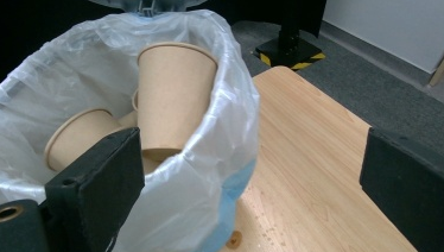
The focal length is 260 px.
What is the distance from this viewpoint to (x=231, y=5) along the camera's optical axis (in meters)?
1.532

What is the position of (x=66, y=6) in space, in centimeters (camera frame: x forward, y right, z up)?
(109.9, -66.3, 50.8)

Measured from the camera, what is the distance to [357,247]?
32.5 cm

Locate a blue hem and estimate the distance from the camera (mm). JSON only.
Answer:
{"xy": [229, 208], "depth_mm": 225}

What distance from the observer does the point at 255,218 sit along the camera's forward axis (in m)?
0.365

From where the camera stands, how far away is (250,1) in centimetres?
158.9

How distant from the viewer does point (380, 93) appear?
4.310ft

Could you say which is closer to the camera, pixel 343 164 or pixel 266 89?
pixel 343 164

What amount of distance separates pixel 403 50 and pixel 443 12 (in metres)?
0.252

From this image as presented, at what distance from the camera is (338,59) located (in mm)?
1542

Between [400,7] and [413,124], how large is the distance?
0.591 metres

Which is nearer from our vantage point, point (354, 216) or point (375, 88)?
point (354, 216)

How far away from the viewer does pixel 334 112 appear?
0.477 metres

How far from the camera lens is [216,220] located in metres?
0.198

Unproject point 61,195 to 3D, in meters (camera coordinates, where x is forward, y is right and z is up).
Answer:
(0.058, -0.036, -0.016)

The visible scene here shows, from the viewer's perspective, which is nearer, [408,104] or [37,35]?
[37,35]

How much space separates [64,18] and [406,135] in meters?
1.596

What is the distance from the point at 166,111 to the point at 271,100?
1.177 ft
